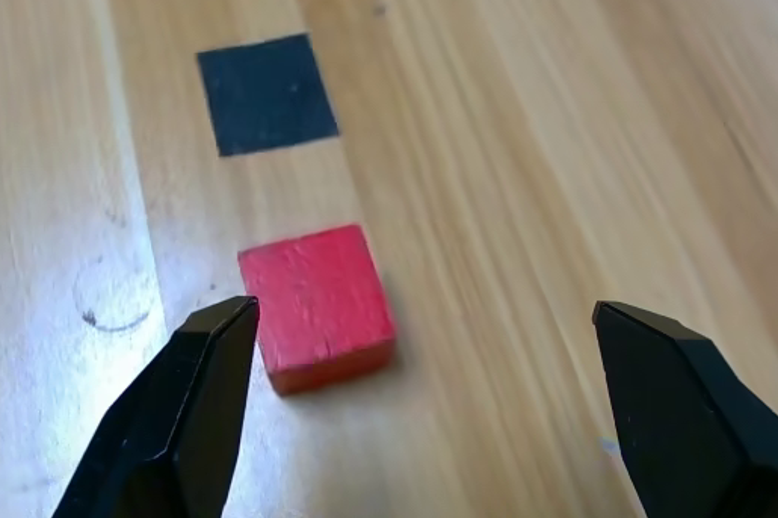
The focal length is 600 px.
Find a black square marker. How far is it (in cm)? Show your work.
Position in the image: (266, 88)
Endpoints: (208, 107), (322, 82)
Apparent size = sqrt((322 - 208)^2 + (107 - 82)^2) = 117 px
Actual size ≈ 4.9 cm
Depth = focal length * actual size / apparent size = 600 * 4.9 / 117 = 25.1 cm
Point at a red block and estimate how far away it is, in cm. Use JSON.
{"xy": [352, 336], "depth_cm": 17.6}
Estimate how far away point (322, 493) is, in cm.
18.7
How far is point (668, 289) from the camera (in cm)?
21.1
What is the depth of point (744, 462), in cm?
7.8
